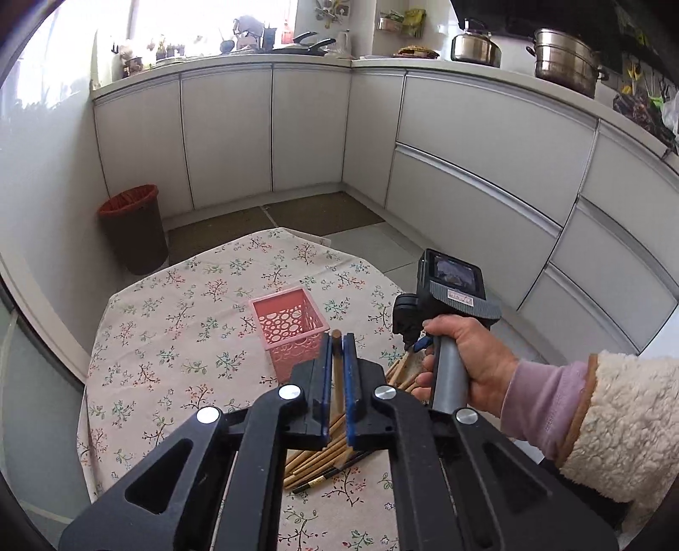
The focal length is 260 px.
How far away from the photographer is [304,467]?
0.799ft

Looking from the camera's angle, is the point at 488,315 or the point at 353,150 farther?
the point at 353,150

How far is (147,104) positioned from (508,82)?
1.26 meters

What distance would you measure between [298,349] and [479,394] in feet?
0.66

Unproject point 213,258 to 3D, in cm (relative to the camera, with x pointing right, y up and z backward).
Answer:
(-26.6, 4.1, -50.6)

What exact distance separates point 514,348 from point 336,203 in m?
1.09

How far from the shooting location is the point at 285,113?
101.0 cm

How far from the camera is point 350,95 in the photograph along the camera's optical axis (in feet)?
3.56

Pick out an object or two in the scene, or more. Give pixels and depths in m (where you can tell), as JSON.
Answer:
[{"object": "brown waste bin", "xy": [135, 229], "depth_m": 0.719}, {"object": "black frying pan", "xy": [313, 48]}, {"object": "floral tablecloth", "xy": [178, 339], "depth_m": 0.364}, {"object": "steel kettle", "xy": [475, 45]}, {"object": "steel stockpot", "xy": [567, 59]}]

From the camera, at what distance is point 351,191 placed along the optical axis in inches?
55.83

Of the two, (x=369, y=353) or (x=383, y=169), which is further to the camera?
(x=383, y=169)

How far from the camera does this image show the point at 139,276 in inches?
32.49

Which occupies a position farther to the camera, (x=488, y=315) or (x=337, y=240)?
(x=337, y=240)

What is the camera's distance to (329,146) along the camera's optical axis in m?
1.24

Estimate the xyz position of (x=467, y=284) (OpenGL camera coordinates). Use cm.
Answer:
(14.6, -0.7, -27.4)

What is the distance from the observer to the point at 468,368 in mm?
188

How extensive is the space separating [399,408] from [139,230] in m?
1.02

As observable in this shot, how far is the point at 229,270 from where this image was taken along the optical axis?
1.608ft
